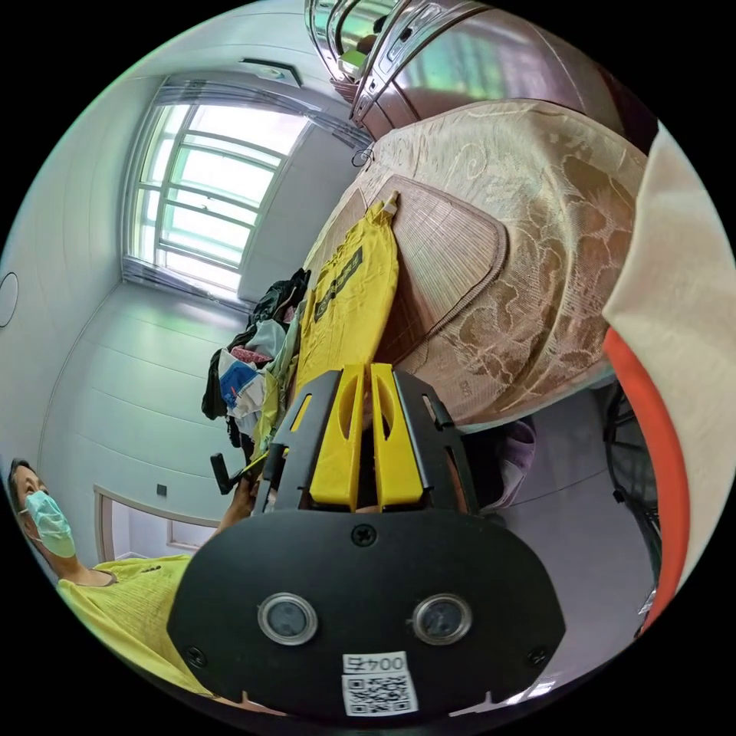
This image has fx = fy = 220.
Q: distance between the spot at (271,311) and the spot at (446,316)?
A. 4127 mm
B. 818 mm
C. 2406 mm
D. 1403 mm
D. 1403 mm
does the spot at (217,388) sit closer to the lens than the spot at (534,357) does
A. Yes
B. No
B. No
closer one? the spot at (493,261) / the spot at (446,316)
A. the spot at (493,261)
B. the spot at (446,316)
A. the spot at (493,261)
